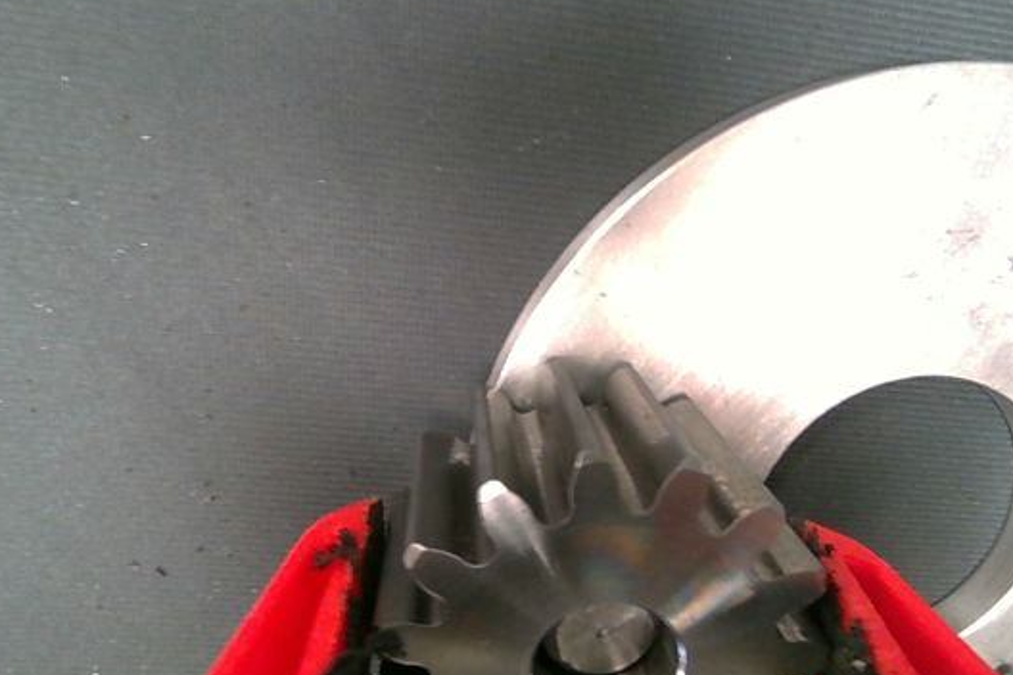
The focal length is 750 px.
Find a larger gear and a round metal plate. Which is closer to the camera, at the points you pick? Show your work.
Larger gear: pixel (612, 580), depth ≈ 7.6 cm
Round metal plate: pixel (822, 254), depth ≈ 10.5 cm
Comparison: 7.6 < 10.5
Closer: larger gear
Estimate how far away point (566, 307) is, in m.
0.103
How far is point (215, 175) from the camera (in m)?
0.099
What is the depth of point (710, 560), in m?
0.076
